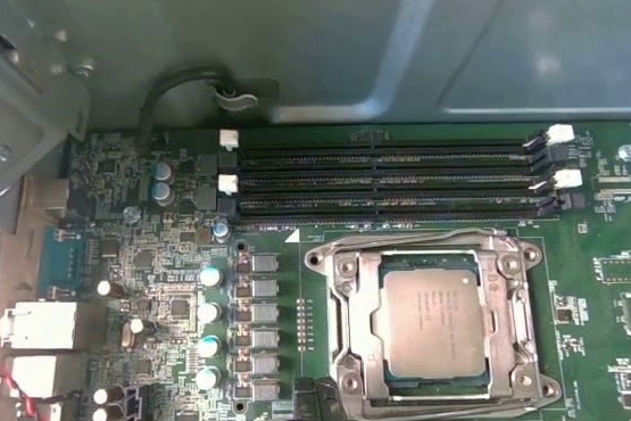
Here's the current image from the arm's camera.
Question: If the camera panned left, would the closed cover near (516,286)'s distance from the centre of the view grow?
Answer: Yes.

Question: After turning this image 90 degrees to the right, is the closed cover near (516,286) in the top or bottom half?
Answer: Bottom.

